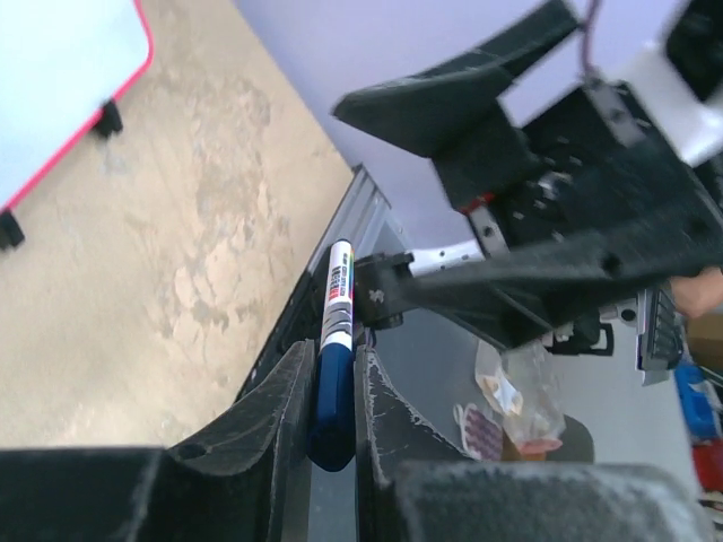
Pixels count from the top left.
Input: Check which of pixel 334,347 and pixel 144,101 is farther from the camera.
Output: pixel 144,101
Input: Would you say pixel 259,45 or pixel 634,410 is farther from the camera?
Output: pixel 634,410
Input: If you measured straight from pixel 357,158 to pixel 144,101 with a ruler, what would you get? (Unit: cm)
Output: approx. 38.9 centimeters
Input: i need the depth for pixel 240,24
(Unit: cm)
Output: approx. 69.5 centimeters
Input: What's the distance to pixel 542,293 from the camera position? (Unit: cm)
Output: approx. 20.9 centimeters
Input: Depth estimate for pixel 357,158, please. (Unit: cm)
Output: approx. 83.9 centimeters
